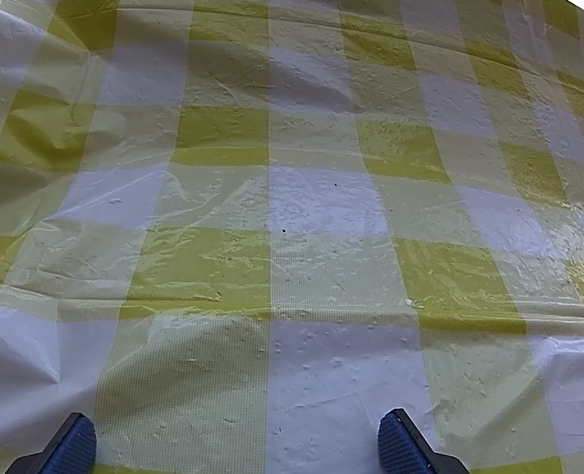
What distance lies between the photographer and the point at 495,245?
0.643ft

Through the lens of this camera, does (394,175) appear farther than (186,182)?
Yes

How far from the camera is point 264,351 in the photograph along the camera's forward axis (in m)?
0.132

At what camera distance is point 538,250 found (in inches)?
7.92

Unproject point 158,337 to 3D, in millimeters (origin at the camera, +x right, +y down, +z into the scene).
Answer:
(-46, 34, 128)

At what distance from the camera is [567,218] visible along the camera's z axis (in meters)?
0.236

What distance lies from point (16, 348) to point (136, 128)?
161mm

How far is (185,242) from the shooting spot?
0.562 feet

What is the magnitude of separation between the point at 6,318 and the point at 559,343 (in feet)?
0.781

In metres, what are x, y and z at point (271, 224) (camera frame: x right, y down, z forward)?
(-0.010, -0.006, 0.185)

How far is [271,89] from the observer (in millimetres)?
260

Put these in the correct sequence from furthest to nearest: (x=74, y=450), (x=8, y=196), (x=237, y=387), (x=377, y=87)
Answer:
(x=377, y=87) → (x=8, y=196) → (x=237, y=387) → (x=74, y=450)

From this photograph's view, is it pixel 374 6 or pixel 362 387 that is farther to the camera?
pixel 374 6

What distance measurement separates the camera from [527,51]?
0.311 m

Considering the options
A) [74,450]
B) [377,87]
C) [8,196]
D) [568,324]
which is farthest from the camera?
[377,87]

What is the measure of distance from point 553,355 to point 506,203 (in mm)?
115

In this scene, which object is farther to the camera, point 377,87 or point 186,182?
point 377,87

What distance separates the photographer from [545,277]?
0.184 m

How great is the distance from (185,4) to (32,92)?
13.3cm

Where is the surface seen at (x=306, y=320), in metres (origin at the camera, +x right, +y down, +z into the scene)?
(0.006, 0.031, 0.144)

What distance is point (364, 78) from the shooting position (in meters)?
0.276

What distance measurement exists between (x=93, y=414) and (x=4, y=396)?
0.119 feet
